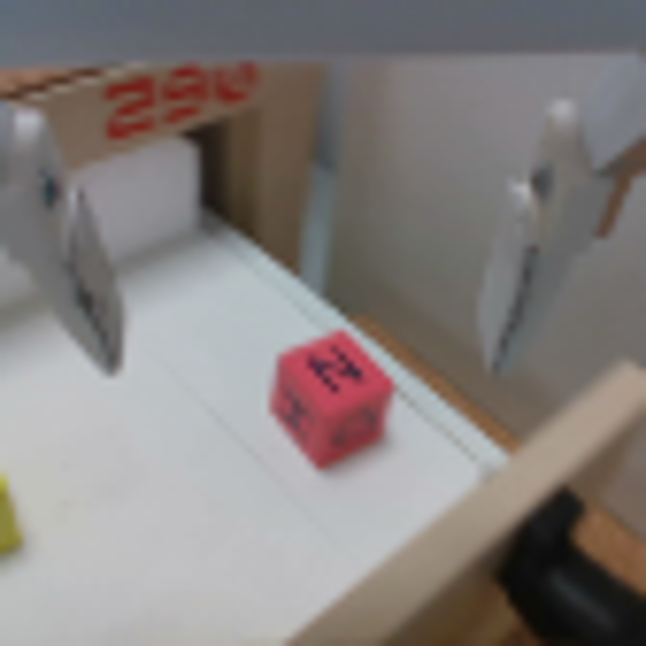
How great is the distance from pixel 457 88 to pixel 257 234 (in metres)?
0.134

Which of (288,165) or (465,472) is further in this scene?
(288,165)

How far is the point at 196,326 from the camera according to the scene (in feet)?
1.223

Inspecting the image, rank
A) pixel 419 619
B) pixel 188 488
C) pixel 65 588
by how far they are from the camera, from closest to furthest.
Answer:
pixel 419 619 < pixel 65 588 < pixel 188 488

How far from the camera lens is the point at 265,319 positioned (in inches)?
15.08

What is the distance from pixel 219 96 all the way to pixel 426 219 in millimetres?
150

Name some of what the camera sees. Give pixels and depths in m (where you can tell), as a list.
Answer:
- pink block (326, 396): 0.306 m
- yellow block (11, 511)

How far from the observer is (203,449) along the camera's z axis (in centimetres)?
32.4

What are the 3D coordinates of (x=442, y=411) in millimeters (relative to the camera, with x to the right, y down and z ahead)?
(49, 38, 354)

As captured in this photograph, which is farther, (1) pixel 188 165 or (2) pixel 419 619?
(1) pixel 188 165

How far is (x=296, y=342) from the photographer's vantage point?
374mm

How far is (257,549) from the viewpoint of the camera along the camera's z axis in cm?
29.5

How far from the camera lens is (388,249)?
20.07 inches

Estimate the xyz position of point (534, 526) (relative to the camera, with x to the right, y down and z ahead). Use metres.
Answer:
(0.058, 0.058, 0.233)

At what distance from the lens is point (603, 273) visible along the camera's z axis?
1.294 feet

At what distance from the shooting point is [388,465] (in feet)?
1.083

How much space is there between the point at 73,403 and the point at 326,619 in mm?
173

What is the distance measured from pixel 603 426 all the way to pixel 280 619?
0.409ft
